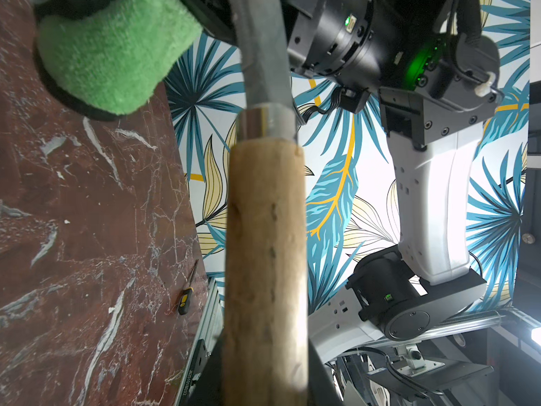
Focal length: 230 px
real distance pixel <135, 251> to the rag at <114, 53> (inches) ... 11
nearest pick (the rag at <114, 53>, pixel <9, 72>) ... rag at <114, 53>
measured distance pixel <67, 65> to pixel <490, 95> (inches) ... 11
pixel <195, 170> depth estimate (inches) ... 25
point-to-point distance pixel <76, 168>–pixel <9, 72> (inches) ... 3
